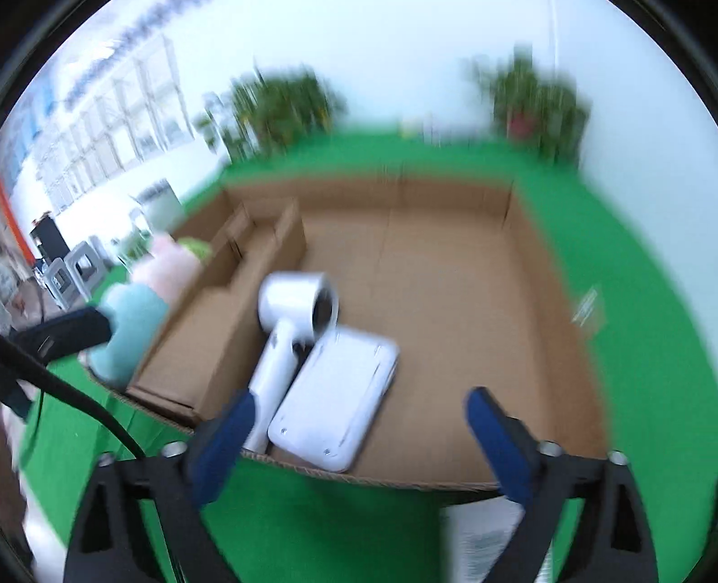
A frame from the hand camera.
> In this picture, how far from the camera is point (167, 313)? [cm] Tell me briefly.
From the lens, point (167, 313) is about 23.4 centimetres away.
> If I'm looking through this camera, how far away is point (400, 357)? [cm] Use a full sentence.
Seen from the camera, point (400, 357) lies at a depth of 25.8 centimetres.
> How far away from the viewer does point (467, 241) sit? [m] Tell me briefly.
Along the camera's viewing axis, point (467, 241) is 0.379 metres out.
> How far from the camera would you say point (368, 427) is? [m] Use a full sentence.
Relative to the camera, point (368, 427) sits at a depth of 0.213 metres.
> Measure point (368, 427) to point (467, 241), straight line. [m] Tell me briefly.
The 3D distance between point (368, 427) and point (467, 241) comes to 0.288 metres.
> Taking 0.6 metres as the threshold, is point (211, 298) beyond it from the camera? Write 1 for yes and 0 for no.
0
